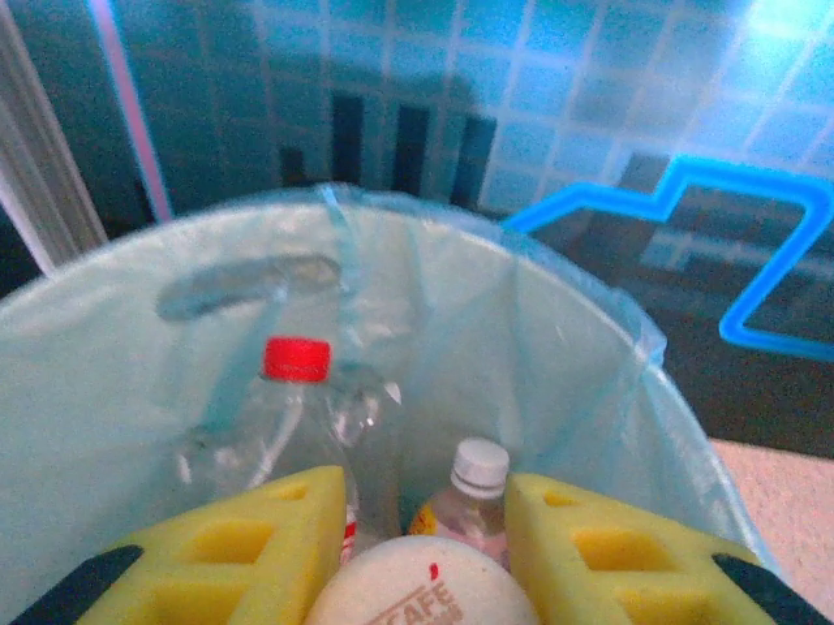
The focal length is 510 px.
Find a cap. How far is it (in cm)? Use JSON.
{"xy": [293, 358], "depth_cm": 20.9}
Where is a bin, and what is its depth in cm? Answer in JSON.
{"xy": [128, 350], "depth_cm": 22.2}
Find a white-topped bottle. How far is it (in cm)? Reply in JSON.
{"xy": [464, 513], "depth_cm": 24.6}
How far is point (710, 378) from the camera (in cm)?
46.2
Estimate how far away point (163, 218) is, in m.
0.411
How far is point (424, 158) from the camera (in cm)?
34.4
